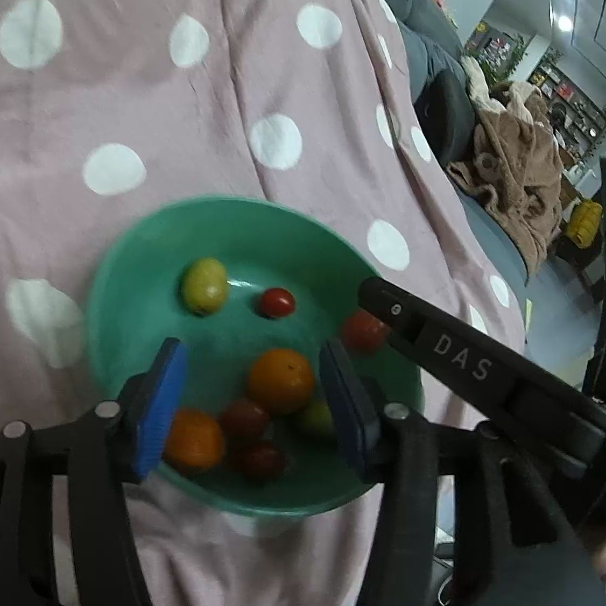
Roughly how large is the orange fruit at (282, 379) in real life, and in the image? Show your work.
True size ≈ 4.3 cm
Edges: (262, 407), (301, 354)
Size in the image = √((301 - 262)² + (407 - 354)²) = 66 px
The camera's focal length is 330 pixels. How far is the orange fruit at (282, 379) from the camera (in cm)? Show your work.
Depth = focal length × true size / size in the image = 330 × 4.3 / 66 = 21.5 cm
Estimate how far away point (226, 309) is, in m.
0.26
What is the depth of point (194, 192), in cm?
33.4
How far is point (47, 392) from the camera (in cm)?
14.2
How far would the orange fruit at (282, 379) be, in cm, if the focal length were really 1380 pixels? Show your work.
Depth = focal length × true size / size in the image = 1380 × 4.3 / 66 = 89.9 cm
